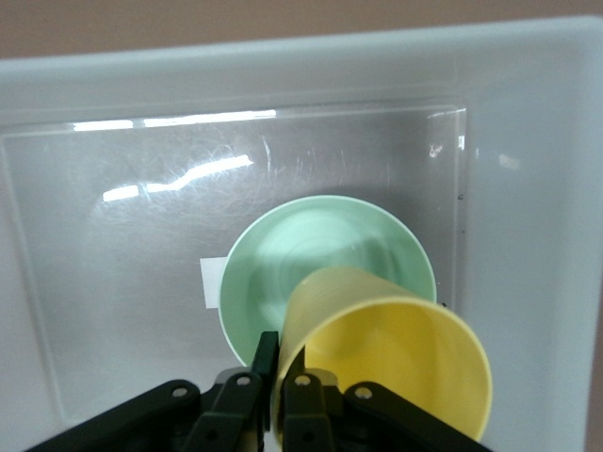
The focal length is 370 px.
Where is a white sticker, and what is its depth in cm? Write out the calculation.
Location: (212, 266)
Opposite edges: (213, 258), (213, 307)
Apparent span = 307 − 258 = 49 px
Real span ≈ 3.5 cm
Distance = focal length × real span ÷ apparent span = 370 × 3.5 ÷ 49 = 26.4 cm
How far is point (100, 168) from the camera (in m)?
0.230
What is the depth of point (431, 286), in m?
0.198
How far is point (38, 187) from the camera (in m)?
0.232
